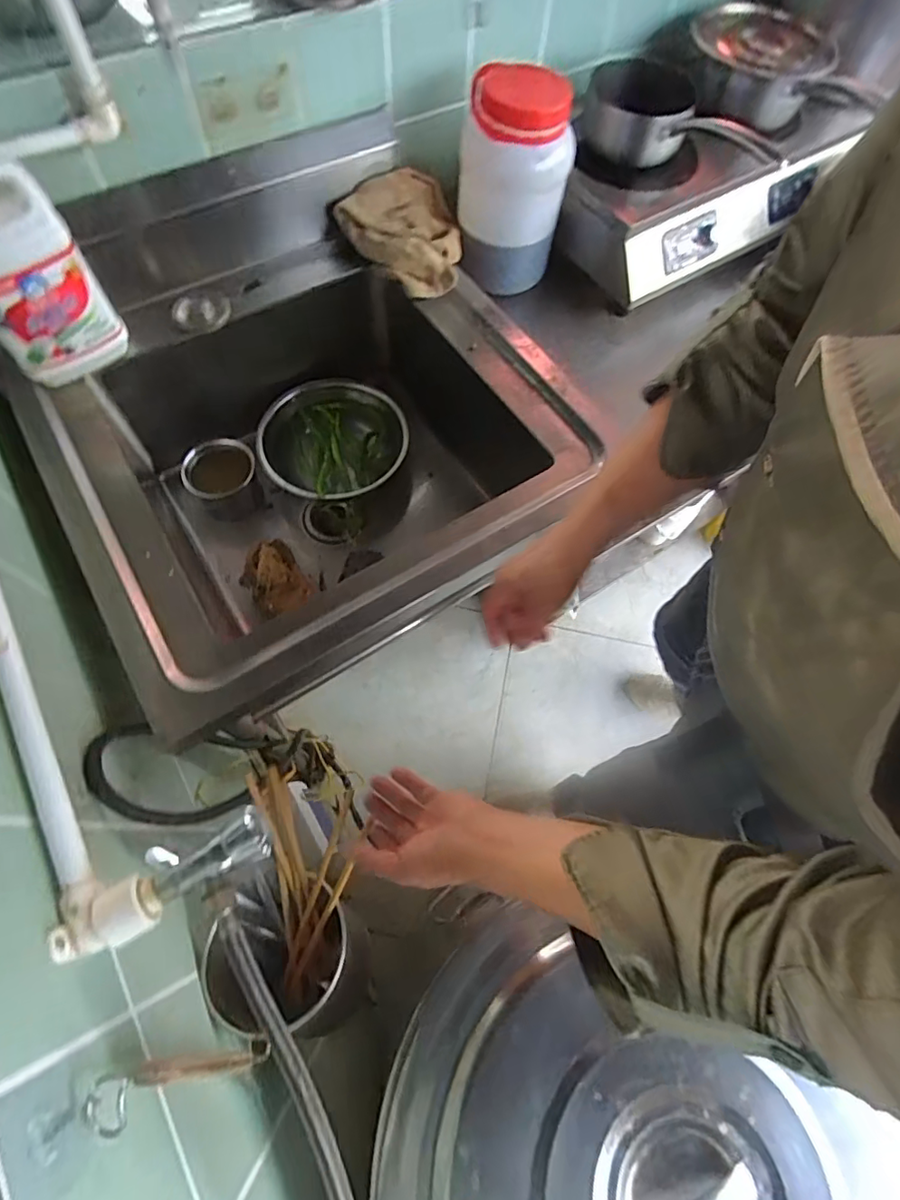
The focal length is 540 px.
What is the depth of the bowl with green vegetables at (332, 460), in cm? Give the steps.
Edge pixels: (332, 380), (332, 542)
Actual span: about 31.0 cm
Span in the image = 542 - 380 = 162 px
Depth = focal length * actual span / span in the image = 540 * 31.0 / 162 = 103.3 cm
